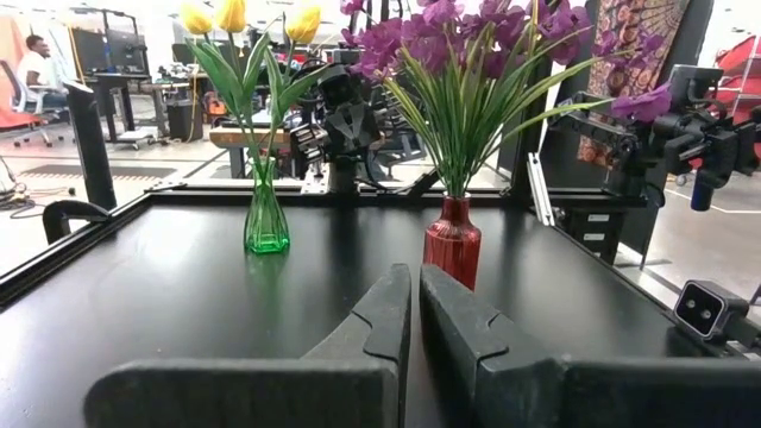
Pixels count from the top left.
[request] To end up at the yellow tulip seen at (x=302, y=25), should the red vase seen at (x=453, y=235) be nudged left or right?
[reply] left
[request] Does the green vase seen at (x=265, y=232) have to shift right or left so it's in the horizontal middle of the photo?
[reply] right
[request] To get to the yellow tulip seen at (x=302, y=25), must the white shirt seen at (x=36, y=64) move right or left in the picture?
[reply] right
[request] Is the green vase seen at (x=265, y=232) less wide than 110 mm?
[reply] yes
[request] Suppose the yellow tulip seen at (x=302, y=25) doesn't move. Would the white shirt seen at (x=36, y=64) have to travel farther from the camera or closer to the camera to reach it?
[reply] closer
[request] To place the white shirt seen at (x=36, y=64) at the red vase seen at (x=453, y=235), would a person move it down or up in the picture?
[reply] down
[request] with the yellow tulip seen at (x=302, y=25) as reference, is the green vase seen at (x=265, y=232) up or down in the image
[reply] down
